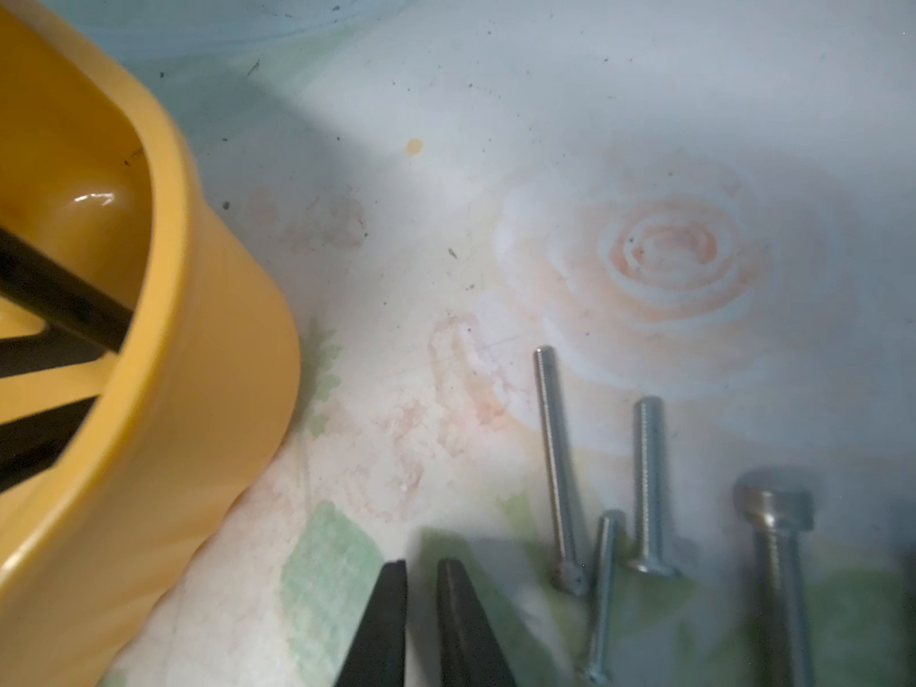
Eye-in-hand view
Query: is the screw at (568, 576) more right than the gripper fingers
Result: Yep
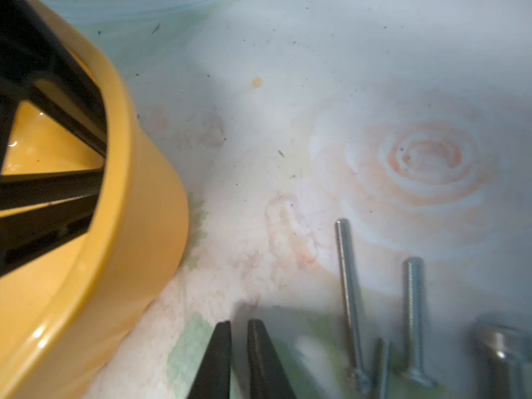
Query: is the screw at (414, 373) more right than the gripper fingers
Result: Yep
